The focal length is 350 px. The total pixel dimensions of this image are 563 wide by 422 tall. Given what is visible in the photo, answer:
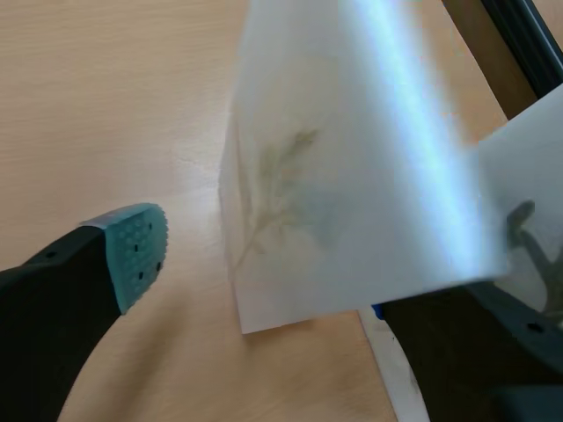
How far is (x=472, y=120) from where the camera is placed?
0.243m

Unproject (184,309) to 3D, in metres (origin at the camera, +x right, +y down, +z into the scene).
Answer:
(-0.048, 0.047, 0.161)

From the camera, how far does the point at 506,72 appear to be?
0.315 metres

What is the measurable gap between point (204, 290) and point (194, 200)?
0.047m

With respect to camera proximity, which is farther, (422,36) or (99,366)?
(422,36)

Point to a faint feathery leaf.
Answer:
(274,189)

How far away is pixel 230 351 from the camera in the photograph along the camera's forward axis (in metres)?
0.159

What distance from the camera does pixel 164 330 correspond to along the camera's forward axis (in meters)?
0.156

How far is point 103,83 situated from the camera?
19.4 centimetres

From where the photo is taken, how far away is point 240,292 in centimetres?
16.4

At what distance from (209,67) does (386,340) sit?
188 mm

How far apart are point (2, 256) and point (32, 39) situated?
12.7 centimetres

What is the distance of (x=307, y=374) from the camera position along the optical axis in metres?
0.163

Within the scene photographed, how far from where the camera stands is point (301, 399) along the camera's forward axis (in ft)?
0.519

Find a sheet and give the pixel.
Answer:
(377, 177)

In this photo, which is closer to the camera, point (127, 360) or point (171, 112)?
point (127, 360)

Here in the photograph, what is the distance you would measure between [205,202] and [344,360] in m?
0.106

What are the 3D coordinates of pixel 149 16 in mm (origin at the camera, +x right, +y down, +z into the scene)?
(-88, -124, 218)

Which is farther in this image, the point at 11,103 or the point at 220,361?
the point at 11,103
